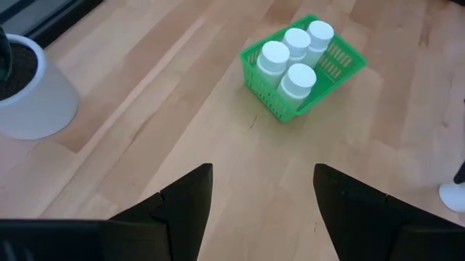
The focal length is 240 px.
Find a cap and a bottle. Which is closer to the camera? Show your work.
Cap: pixel (320, 31), depth ≈ 32.2 cm
Bottle: pixel (273, 56), depth ≈ 29.1 cm
Comparison: 29.1 < 32.2
Closer to the camera: bottle
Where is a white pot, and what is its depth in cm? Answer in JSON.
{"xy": [38, 111], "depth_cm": 25.1}
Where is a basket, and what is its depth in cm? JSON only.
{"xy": [341, 61], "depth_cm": 35.7}
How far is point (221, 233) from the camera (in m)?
0.268
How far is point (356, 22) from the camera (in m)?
0.458
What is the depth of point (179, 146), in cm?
30.4
